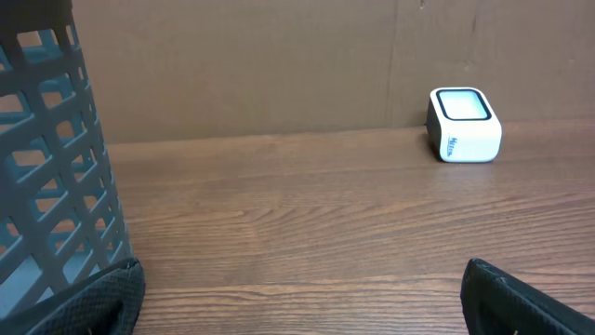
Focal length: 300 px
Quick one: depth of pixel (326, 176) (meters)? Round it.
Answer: 0.47
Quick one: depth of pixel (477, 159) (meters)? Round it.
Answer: 0.48
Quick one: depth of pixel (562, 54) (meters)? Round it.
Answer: 0.56
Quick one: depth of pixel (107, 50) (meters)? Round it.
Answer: 0.57
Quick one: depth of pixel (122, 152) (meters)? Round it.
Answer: 0.60
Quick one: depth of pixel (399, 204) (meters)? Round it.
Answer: 0.40
